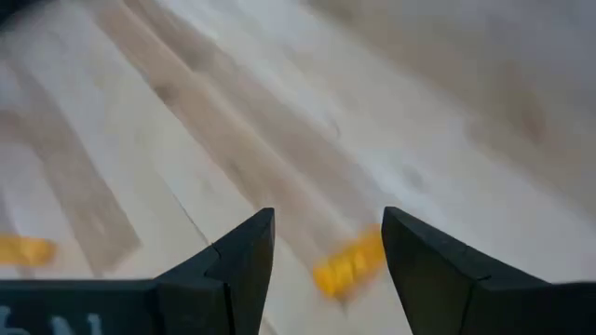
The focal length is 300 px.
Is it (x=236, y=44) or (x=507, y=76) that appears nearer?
(x=507, y=76)

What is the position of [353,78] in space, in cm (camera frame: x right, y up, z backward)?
(4.7, 8.3, -27.6)

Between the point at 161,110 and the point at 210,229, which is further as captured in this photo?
the point at 161,110

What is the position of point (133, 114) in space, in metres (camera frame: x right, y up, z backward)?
(-0.174, 0.056, -0.309)

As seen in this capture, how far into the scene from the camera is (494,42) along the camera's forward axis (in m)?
0.264

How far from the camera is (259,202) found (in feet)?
0.804

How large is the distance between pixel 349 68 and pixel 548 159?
6.78 inches

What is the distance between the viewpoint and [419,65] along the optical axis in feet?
0.881

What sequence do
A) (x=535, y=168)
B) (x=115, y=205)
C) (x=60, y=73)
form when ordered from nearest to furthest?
(x=535, y=168) < (x=115, y=205) < (x=60, y=73)

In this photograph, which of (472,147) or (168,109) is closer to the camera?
(472,147)

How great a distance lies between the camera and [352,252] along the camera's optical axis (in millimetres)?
209

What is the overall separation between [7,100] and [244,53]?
0.967ft

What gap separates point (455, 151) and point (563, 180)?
72 mm

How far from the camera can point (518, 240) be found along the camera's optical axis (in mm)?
200

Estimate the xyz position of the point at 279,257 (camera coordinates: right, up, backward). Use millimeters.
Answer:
(-17, -66, -225)

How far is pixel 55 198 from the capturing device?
28.5cm

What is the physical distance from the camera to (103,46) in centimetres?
36.2

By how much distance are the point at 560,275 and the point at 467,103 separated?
0.136m

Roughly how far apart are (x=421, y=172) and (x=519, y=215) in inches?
2.74

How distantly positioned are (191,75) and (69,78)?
16.1 centimetres

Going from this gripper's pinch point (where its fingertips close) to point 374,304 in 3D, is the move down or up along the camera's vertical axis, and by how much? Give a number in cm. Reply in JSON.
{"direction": "down", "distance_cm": 7.2}

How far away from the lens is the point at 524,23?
26.6 centimetres

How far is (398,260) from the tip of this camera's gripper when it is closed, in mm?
27

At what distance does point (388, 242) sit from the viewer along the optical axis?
0.099 m

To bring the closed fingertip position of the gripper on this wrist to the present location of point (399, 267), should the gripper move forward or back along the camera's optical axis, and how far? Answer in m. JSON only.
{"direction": "back", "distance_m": 0.018}

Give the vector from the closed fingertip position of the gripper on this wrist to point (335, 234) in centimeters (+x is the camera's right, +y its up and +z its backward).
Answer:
(1.4, -3.0, -11.5)

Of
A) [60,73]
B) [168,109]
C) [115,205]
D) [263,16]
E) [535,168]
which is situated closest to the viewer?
[535,168]
